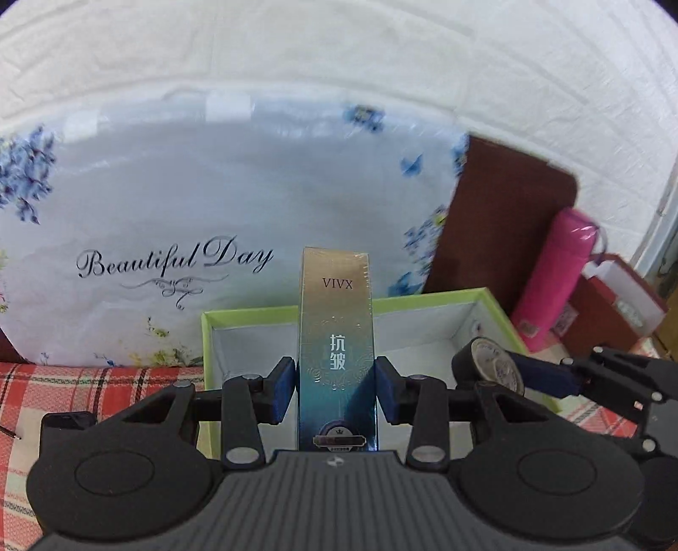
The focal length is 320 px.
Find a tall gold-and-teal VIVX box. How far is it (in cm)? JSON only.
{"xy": [337, 393], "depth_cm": 13.1}
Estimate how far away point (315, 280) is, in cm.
15.7
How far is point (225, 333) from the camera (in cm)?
24.6
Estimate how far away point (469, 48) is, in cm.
18.6
